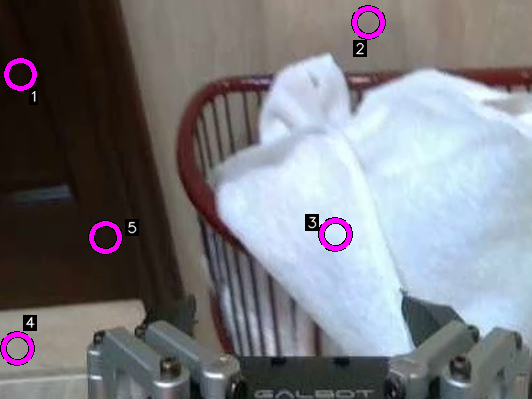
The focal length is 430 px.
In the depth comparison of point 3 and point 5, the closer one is point 3.
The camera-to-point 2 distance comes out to 0.46 m.
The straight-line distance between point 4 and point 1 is 0.37 m.
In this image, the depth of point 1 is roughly 0.62 m.
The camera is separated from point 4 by 0.78 m.
